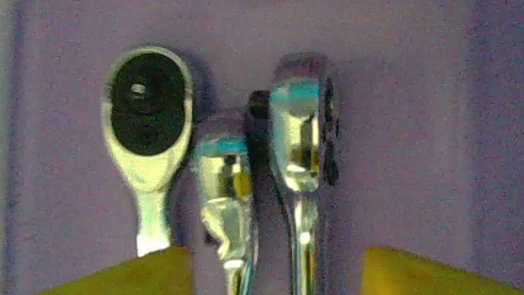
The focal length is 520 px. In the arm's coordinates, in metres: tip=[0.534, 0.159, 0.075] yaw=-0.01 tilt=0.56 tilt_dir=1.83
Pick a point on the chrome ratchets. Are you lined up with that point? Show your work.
Chrome ratchets: at (300, 155)
Where the gripper would land: (302, 228)
Gap right in the image ≈ 0.001 m
Gap up in the image ≈ 0.019 m
Image right, in the arm's axes = (cos(yaw), sin(yaw)) = (cos(-0.01), sin(-0.01)) = (1.000, -0.010)
Image up, in the arm's axes = (-sin(yaw), cos(yaw)) = (0.010, 1.000)
Move = gap right * image right + gap up * image up = 0.001 * (1.000, -0.010) + 0.019 * (0.010, 1.000) = (0.001, 0.019) m
New position = tip + move = (0.534, 0.159) + (0.001, 0.019) = (0.535, 0.178) m
Length of the move = sqrt(0.001^2 + 0.019^2) = 0.019 m
Lined up (within 0.02 m)? 0.019 < 0.02, so yes
